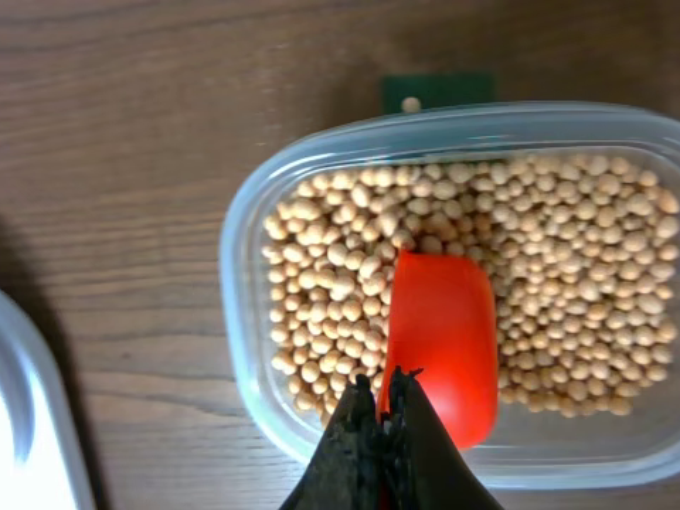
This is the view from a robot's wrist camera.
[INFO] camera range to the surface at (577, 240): 15.1 centimetres
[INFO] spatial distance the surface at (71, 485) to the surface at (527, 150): 28.0 centimetres
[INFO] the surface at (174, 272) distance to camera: 23.7 centimetres
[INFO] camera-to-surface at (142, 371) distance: 25.4 centimetres
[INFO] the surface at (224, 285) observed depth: 15.1 centimetres
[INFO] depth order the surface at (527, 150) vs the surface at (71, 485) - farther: the surface at (71, 485)
